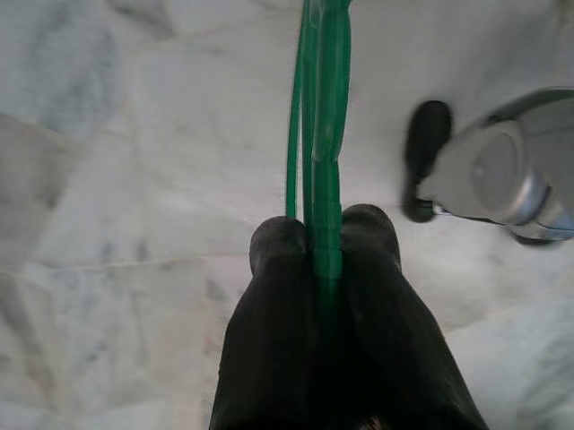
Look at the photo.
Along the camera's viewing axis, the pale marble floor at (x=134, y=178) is 658 millimeters out.
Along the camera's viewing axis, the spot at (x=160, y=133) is 629 millimeters out.
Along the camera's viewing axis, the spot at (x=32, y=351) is 826 millimeters out.
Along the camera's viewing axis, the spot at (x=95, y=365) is 817 millimeters out.
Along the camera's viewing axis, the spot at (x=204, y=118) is 615 millimeters out.
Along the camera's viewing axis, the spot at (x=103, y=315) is 767 millimeters out.
